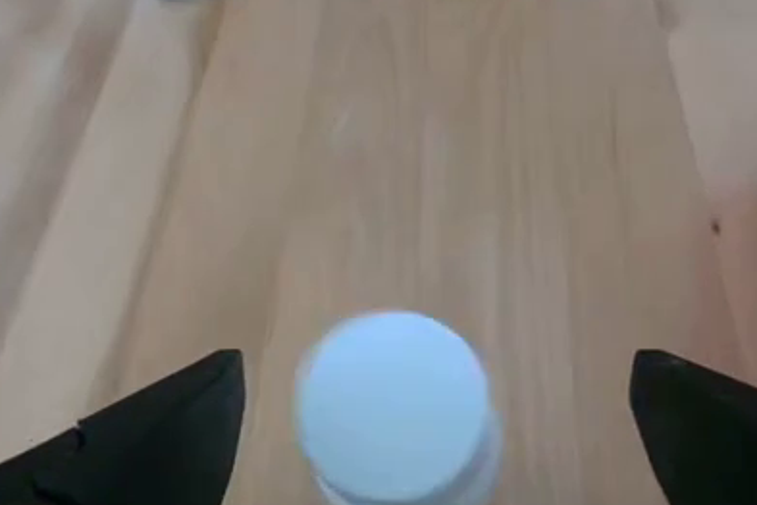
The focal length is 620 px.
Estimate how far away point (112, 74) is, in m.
0.278
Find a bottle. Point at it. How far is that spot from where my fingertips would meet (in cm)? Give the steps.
Where the fingertips would meet: at (435, 372), depth ≈ 10.9 cm
Bottle: at (395, 423), depth ≈ 11.2 cm
Ahead = object depth − fingertip depth = 11.2 − 10.9 = 0.3 cm
Right of the fingertips ≈ -0.7 cm
Down from the fingertips ≈ 1.0 cm
Distance = √(ahead² + right² + down²) = √(0.3² + (-0.7)² + 1.0²) = 1.3 cm
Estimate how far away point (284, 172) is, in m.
0.233
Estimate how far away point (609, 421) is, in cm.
17.0
